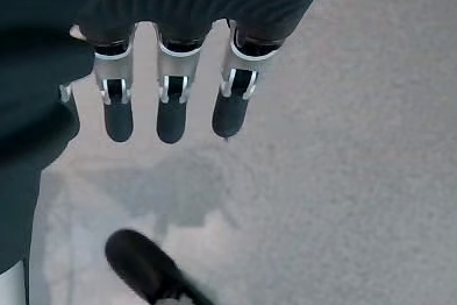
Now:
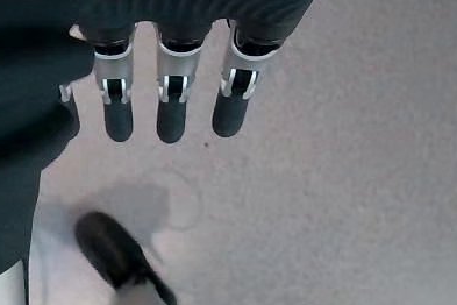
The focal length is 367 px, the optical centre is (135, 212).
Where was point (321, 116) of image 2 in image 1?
[350, 87]
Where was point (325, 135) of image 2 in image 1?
[357, 106]
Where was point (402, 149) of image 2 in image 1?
[451, 105]
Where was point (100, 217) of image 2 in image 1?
[129, 234]
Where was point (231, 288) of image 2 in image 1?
[278, 286]
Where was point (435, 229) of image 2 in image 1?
out of view
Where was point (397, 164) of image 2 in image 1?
[447, 124]
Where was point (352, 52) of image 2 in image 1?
[375, 10]
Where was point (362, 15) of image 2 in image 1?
out of view
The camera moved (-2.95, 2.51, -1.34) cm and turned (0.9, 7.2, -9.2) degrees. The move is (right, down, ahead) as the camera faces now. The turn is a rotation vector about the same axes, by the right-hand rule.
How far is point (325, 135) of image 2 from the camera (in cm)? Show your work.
Same point in image 1: (357, 106)
Lens distortion: small
Without the rotation = (357, 106) rotated by (-0.9, -7.2, 9.2) degrees = (310, 150)
Shift in x = 310 - 325 = -15 px
Pixels from centre = 310 - 135 = 175 px
Depth = (focal length * move right - pixels from centre * move ahead) / shift = (367 * (-2.95) - 175 * (-1.34)) / (-15) = (-1082.65 - (-234.5)) / (-15) = -848.15 / (-15) = 56.5 cm
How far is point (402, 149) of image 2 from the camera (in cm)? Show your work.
Same point in image 1: (451, 105)
Lens distortion: small
Without the rotation = (451, 105) rotated by (-0.9, -7.2, 9.2) degrees = (388, 164)
Shift in y = 164 - 149 = 15 px
Pixels from centre = 164 - 212 = -48 px
Depth = (focal length * move down - pixels from centre * move ahead) / shift = (367 * 2.51 - (-48) * (-1.34)) / 15 = (921.17 - 64.32) / 15 = 856.85 / 15 = 57.1 cm
